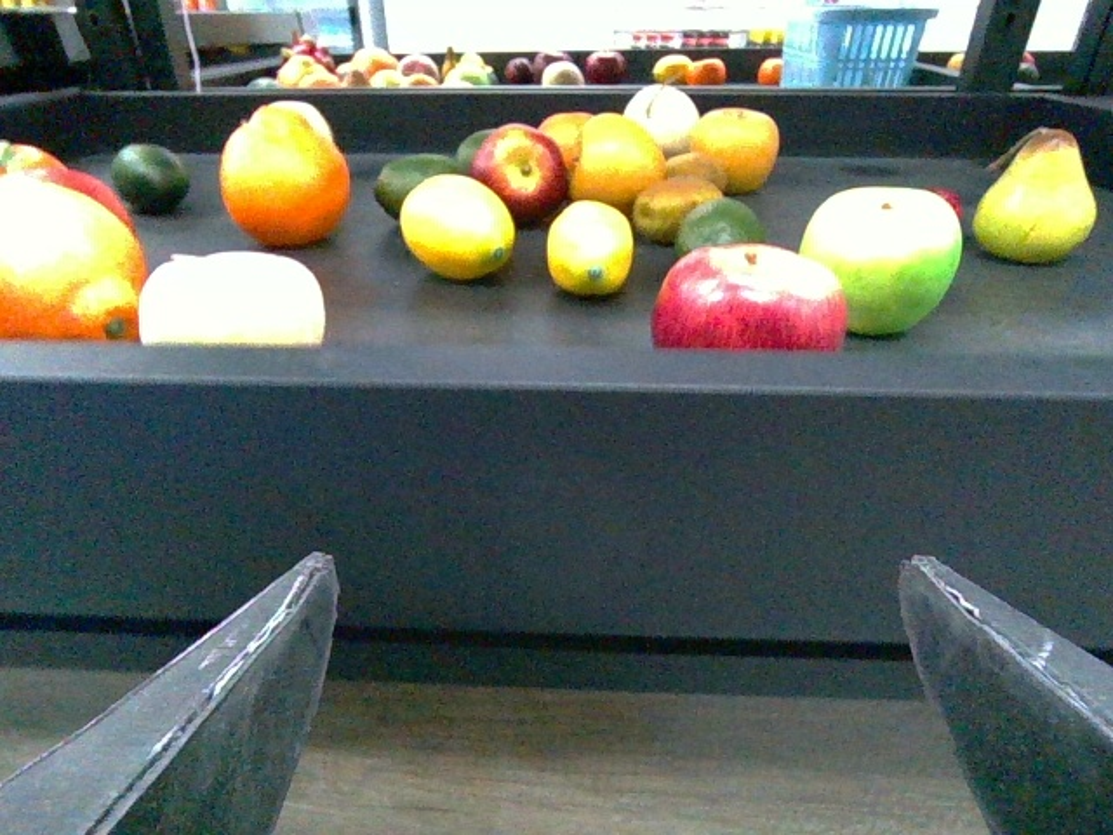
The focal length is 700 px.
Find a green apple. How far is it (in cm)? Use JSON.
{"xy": [882, 260], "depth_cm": 34.9}
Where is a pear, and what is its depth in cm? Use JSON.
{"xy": [1042, 199], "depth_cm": 47.4}
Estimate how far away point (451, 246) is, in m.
0.443
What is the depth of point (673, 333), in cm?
29.6
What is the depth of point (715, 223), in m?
0.456
